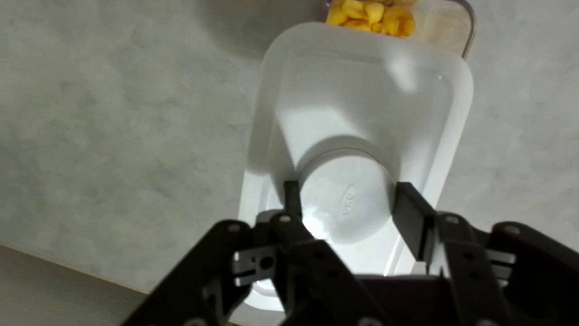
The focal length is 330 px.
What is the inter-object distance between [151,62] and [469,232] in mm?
386

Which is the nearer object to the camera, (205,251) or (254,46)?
(205,251)

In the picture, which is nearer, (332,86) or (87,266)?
(332,86)

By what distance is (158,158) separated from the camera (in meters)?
0.451

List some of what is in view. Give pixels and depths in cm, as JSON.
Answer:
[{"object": "container", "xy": [445, 22], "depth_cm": 35.3}, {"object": "lid", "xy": [357, 91], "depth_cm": 15.3}]

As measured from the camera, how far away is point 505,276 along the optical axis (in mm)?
117

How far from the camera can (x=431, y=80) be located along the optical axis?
154 mm

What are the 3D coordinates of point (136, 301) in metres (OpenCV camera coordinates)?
(-0.269, 0.240, 0.580)

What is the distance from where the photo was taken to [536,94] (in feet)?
1.248

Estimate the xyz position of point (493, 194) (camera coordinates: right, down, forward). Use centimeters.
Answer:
(26.9, 4.0, 44.0)

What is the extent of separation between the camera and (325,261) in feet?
0.305

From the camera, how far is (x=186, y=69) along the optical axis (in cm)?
39.4

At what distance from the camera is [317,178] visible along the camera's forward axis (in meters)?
0.154

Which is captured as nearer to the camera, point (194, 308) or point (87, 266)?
point (194, 308)

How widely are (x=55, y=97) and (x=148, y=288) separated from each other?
0.330 metres

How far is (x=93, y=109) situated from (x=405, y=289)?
449 mm

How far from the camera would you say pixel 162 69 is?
39.6 centimetres

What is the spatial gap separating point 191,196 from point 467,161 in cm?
37.3
